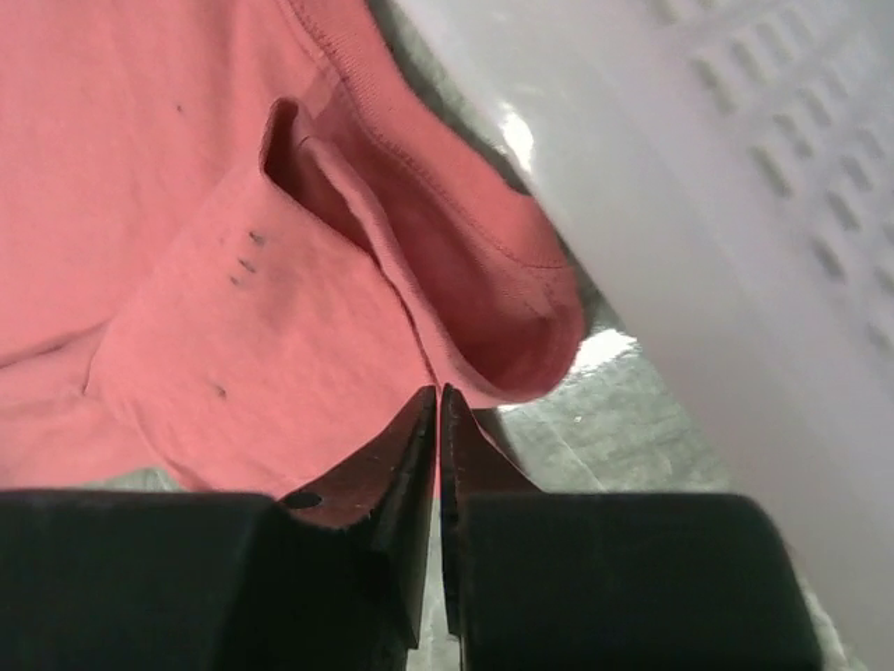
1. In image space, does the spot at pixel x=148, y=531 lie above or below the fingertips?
The spot at pixel x=148, y=531 appears below the fingertips in the picture.
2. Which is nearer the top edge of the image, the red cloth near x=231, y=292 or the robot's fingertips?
The red cloth near x=231, y=292 is closer to the top edge than the robot's fingertips.
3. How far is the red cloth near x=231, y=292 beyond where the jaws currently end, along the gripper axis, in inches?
Estimated 2.1 inches.
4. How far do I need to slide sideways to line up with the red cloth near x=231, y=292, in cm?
Best guess: 7.6 centimeters left.
